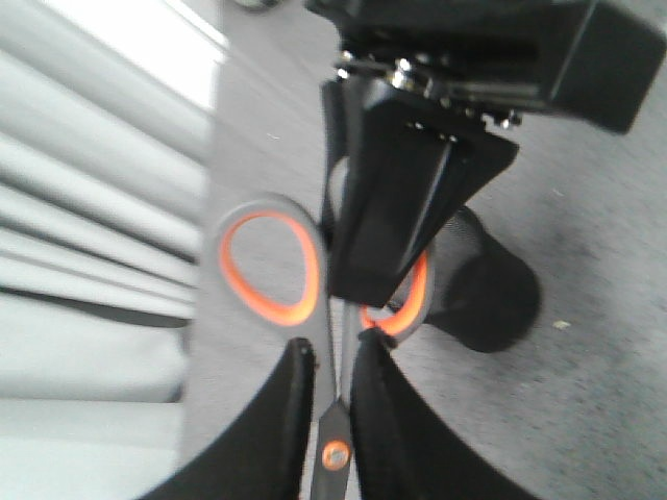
Straight-line range from the fingertips to the scissors @ (304, 318): 26 mm.
